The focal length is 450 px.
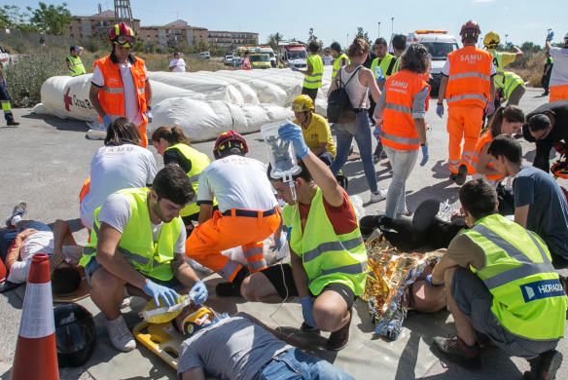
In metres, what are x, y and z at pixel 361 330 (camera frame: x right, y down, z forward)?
(0.54, 0.98, 3.06)

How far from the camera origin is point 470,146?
5559 millimetres

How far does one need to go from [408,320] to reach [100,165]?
8.47 feet

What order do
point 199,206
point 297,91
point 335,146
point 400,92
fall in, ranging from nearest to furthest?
point 199,206, point 400,92, point 335,146, point 297,91

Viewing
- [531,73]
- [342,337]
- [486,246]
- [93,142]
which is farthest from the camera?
[531,73]

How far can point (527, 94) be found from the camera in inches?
619

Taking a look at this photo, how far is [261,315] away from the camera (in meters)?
3.31

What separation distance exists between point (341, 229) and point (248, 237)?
3.25 ft

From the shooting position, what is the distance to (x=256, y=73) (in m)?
12.0

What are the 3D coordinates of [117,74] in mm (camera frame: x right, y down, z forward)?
(-1828, -1262, 5201)

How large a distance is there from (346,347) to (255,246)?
3.84 feet

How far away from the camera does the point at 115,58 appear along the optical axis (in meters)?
5.18

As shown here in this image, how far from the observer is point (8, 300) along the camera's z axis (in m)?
3.48

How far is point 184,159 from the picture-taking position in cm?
403

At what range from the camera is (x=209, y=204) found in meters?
3.73

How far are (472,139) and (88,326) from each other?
4732mm

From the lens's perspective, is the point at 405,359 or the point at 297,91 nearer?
the point at 405,359

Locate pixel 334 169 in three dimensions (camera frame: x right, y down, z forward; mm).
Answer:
(655, -261, 5786)

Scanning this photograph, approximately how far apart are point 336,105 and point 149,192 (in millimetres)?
3058

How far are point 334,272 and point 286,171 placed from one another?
0.70m

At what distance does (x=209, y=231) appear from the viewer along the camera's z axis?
3.59m

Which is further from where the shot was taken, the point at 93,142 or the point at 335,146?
the point at 93,142
